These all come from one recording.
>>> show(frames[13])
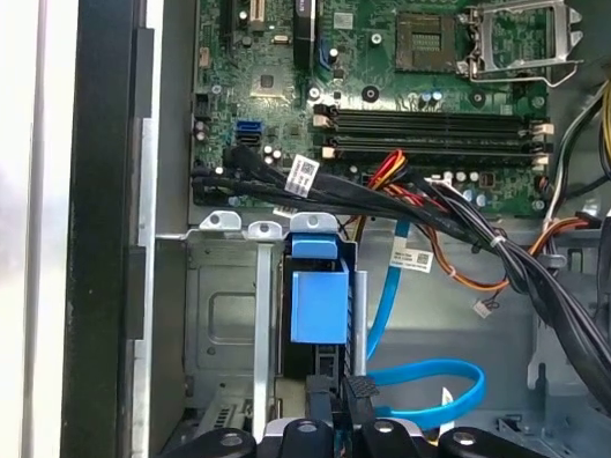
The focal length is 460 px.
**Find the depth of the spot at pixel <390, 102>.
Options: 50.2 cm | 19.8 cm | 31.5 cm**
31.5 cm

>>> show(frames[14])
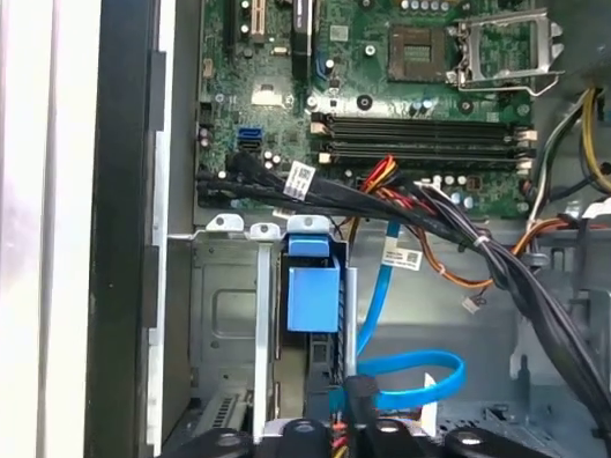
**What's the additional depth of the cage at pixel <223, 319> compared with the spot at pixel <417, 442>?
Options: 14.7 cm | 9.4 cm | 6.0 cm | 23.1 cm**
23.1 cm

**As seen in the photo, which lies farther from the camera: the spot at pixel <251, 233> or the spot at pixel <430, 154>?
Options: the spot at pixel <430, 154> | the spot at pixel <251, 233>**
the spot at pixel <430, 154>

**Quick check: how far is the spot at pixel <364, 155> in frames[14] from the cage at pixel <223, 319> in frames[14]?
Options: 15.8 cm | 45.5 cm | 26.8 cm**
15.8 cm

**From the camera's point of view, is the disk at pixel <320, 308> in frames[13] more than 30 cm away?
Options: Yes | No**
No

